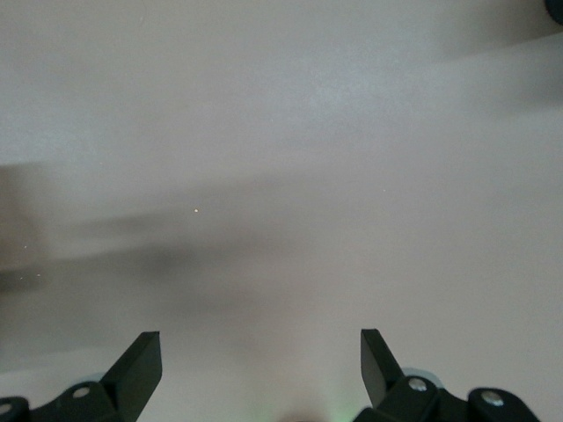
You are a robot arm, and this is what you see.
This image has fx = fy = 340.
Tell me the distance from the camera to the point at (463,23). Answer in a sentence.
The estimated depth of the point at (463,23) from the camera is 0.490 metres.

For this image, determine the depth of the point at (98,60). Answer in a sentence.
Seen from the camera, the point at (98,60) lies at a depth of 0.518 metres.

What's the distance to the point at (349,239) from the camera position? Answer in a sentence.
The photo places the point at (349,239) at a depth of 0.573 metres.

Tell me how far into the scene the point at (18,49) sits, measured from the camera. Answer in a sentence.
The photo places the point at (18,49) at a depth of 0.518 metres.

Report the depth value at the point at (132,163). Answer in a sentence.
In this image, the depth of the point at (132,163) is roughly 0.554 metres.

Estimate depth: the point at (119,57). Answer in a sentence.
Seen from the camera, the point at (119,57) lies at a depth of 0.516 metres.

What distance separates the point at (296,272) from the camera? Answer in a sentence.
The depth at the point at (296,272) is 0.591 metres.

